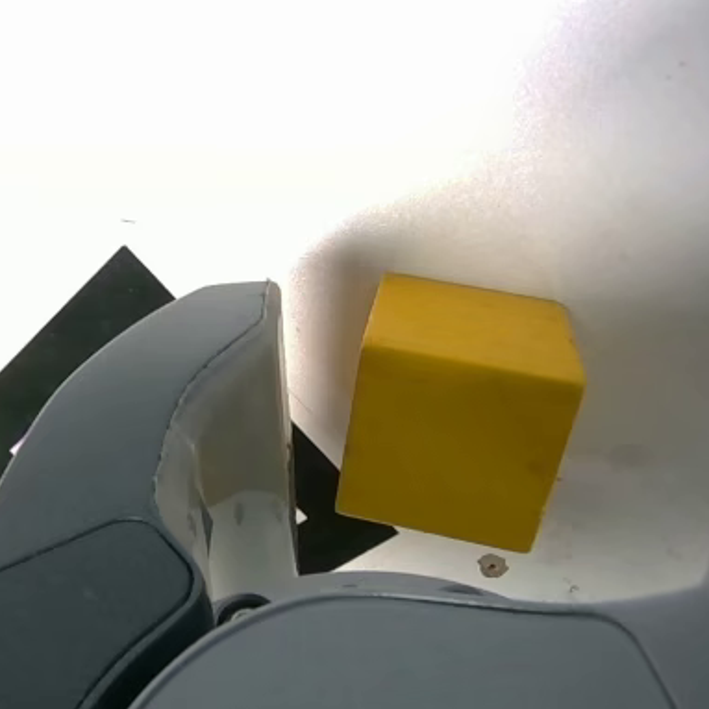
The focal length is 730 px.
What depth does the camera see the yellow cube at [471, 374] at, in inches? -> about 5.1in
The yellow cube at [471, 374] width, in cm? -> about 3.9cm
